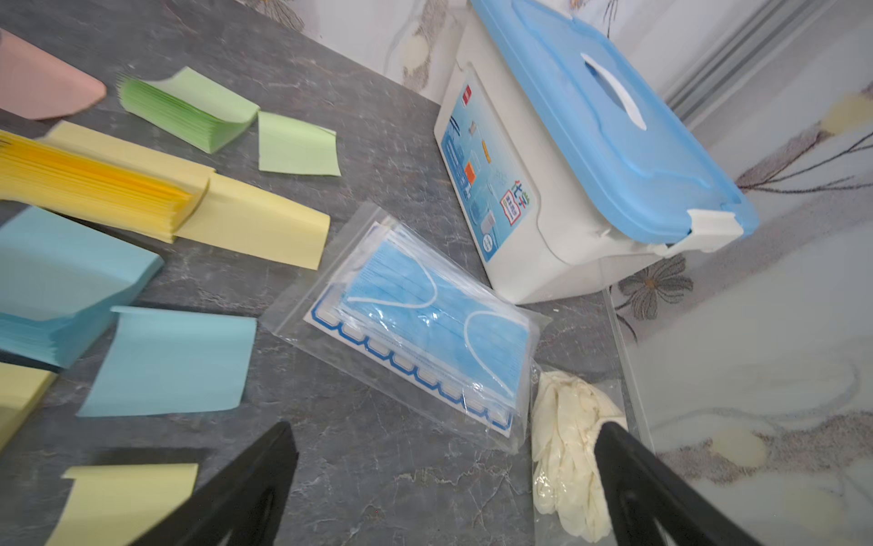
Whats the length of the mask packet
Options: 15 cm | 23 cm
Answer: 23 cm
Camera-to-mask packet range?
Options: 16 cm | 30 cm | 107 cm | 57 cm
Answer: 30 cm
